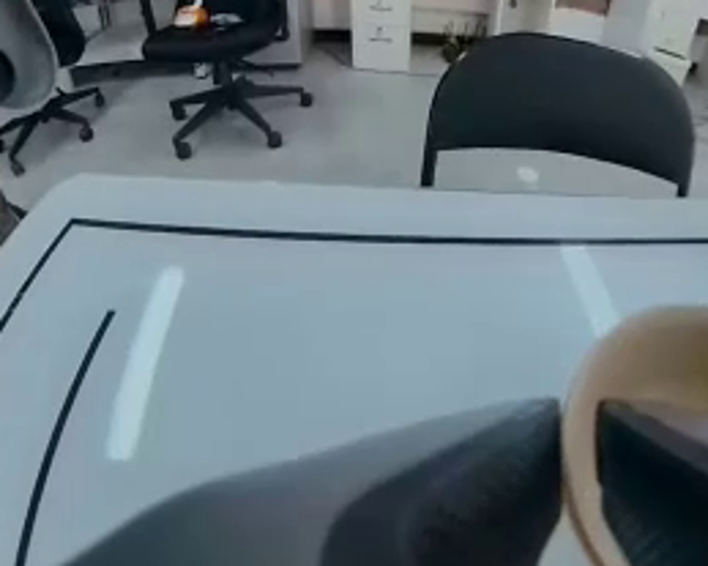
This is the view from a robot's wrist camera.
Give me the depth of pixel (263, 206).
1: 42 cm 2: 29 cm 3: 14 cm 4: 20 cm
2
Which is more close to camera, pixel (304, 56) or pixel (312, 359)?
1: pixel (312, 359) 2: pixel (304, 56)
1
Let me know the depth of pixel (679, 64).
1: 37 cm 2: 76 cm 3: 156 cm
3
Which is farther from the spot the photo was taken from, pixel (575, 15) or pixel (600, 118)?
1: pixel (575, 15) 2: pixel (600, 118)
1
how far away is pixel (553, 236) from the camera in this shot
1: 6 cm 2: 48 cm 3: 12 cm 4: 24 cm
4
